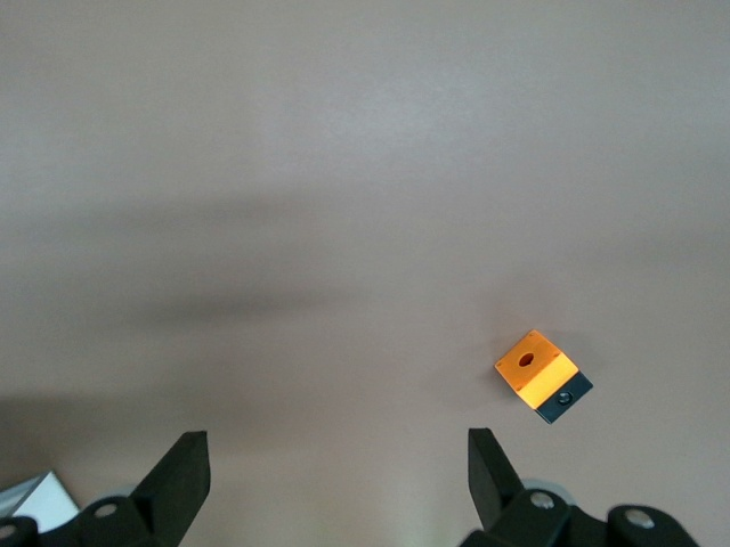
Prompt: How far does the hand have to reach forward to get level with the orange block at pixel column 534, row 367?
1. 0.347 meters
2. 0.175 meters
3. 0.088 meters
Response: 1.

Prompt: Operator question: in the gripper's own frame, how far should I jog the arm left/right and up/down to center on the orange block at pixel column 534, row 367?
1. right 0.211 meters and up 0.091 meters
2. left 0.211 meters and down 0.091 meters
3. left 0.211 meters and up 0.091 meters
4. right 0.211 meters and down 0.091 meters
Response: 4.

